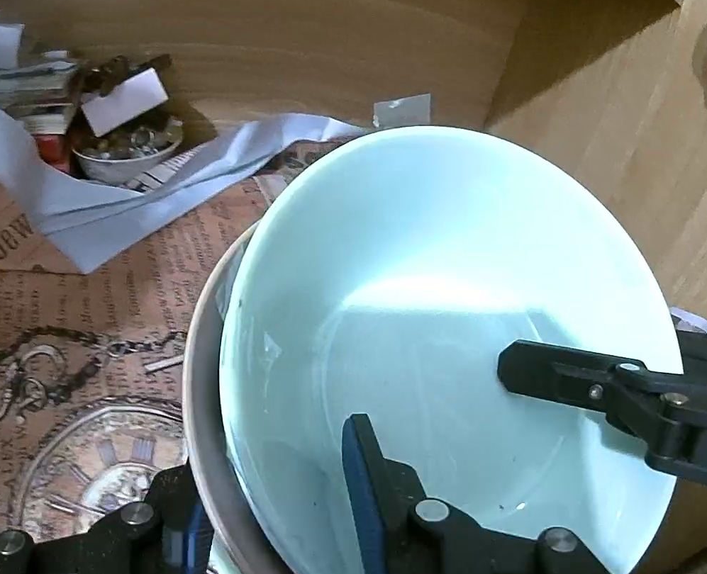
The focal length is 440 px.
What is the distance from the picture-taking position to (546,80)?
464 millimetres

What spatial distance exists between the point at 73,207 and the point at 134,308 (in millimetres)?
117

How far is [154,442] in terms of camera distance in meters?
0.191

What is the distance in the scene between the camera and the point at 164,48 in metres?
0.353

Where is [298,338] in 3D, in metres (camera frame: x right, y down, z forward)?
(-0.017, 0.016, 0.130)

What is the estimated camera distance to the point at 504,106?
1.761 ft

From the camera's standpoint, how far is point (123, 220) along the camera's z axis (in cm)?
30.7

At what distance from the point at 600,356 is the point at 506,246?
0.054m

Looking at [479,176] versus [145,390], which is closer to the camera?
[479,176]

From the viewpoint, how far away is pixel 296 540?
0.249 feet

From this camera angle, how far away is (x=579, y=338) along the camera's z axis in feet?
0.500

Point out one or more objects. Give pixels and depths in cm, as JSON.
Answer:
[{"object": "pale green bowl", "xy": [436, 313], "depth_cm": 16.0}, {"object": "darker grey-brown outer bowl", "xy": [216, 483], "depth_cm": 7.8}]

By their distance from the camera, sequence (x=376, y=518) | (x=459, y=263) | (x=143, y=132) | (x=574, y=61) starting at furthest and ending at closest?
(x=574, y=61), (x=143, y=132), (x=459, y=263), (x=376, y=518)

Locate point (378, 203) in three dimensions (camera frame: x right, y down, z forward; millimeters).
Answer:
(8, -27, 142)

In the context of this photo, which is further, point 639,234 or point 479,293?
point 639,234

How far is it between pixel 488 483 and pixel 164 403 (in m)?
0.168

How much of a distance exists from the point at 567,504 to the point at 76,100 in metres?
0.404

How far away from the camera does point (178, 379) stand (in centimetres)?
22.7
